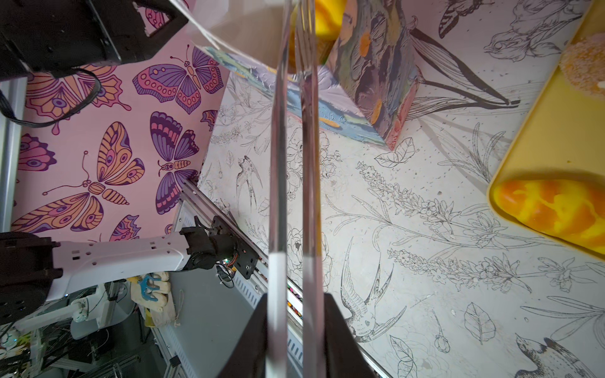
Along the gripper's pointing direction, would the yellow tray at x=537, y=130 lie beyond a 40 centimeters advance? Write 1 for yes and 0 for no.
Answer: 0
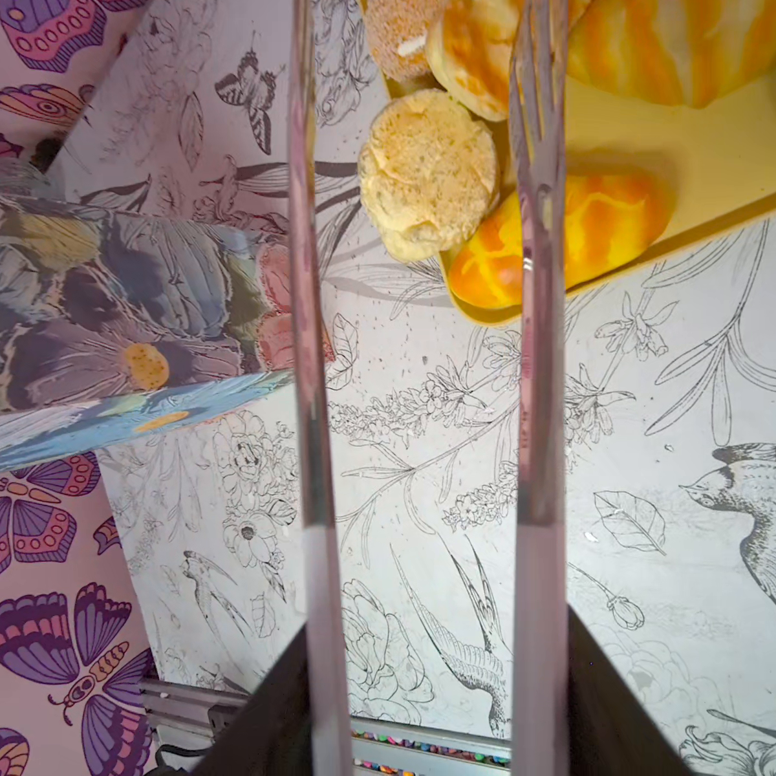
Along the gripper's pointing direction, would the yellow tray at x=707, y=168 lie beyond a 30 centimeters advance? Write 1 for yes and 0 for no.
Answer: 0
